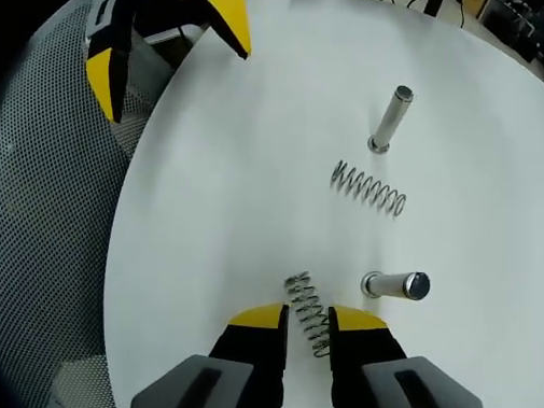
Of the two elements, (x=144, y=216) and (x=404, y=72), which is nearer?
(x=144, y=216)

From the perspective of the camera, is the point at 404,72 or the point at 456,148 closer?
the point at 456,148

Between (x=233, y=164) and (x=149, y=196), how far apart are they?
7.3 centimetres

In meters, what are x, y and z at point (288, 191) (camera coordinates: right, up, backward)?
(0.011, 0.009, -0.151)

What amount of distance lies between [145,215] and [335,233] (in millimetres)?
139

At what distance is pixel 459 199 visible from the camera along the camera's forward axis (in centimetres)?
13.4

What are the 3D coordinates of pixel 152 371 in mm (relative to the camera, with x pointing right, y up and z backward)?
(-94, -121, -117)

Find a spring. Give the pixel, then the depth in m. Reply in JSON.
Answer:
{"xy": [303, 301], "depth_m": 0.126}

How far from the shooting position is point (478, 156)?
14.4 cm

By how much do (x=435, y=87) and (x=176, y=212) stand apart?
0.277 meters

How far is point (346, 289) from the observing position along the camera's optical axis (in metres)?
0.126

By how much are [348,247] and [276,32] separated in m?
0.260

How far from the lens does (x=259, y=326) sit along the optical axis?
8.5cm

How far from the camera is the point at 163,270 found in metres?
0.142

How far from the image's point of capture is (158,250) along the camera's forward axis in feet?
0.483

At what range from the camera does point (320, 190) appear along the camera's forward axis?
0.488 feet

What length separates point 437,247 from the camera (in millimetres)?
125

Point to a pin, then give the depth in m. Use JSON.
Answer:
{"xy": [394, 285], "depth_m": 0.082}

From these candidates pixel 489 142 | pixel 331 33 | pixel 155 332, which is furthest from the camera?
pixel 331 33
